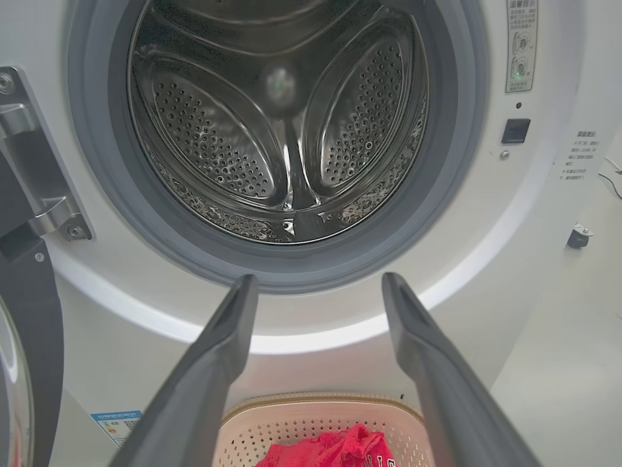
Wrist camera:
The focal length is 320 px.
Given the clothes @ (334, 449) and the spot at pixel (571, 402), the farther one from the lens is the spot at pixel (571, 402).
